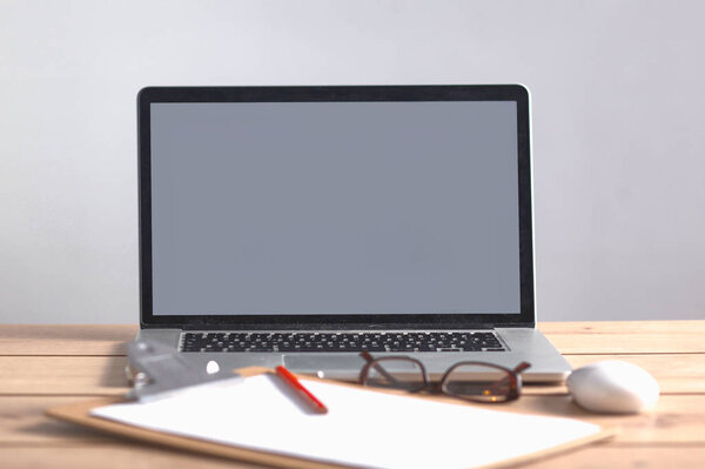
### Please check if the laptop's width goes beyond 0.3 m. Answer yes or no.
Yes

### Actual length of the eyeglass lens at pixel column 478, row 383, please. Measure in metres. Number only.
0.053

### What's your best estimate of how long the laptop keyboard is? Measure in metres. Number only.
0.281

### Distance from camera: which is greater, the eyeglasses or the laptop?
laptop

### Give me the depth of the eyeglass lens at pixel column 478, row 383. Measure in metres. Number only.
1.044

